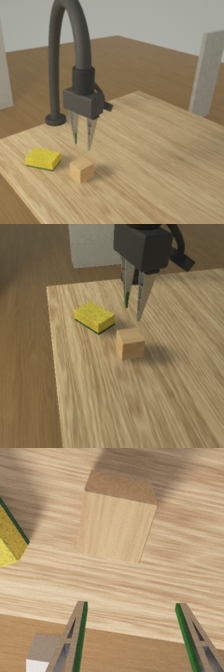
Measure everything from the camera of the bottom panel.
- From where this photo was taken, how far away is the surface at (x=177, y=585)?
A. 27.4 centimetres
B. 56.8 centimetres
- A
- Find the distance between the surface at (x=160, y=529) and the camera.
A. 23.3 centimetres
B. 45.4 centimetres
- A
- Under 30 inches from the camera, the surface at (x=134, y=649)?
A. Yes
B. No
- B
